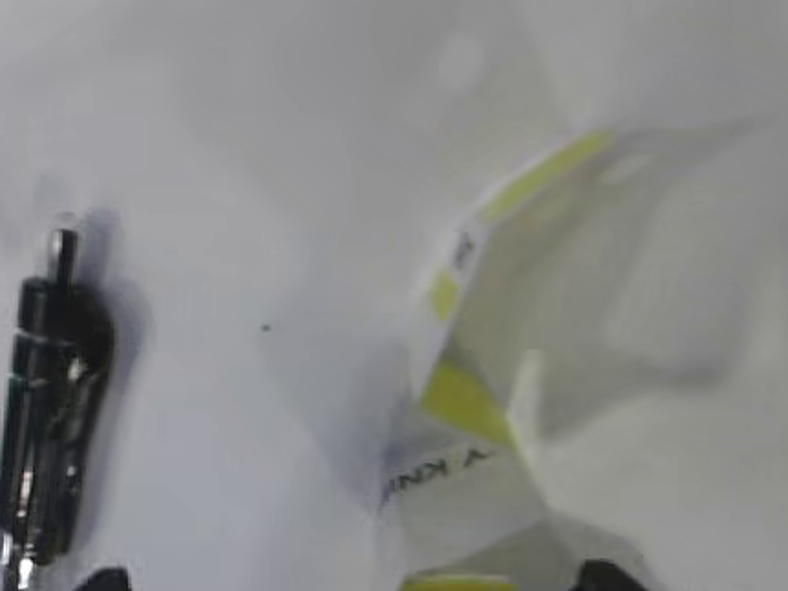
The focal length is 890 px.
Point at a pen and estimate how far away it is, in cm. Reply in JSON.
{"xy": [64, 337], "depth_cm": 14.6}
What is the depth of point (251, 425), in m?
0.160
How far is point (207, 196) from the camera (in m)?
0.149
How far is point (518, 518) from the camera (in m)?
0.164
